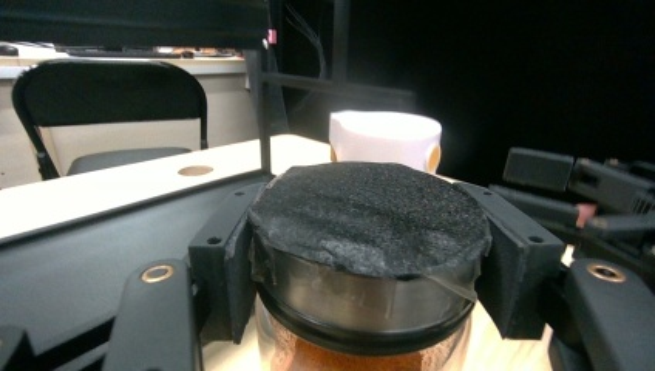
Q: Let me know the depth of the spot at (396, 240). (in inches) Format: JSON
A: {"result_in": 2.9}
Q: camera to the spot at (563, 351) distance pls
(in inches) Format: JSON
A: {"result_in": 2.7}
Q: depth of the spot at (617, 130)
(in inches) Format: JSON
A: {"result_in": 29.7}
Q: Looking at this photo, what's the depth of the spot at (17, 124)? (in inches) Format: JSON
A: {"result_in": 45.4}
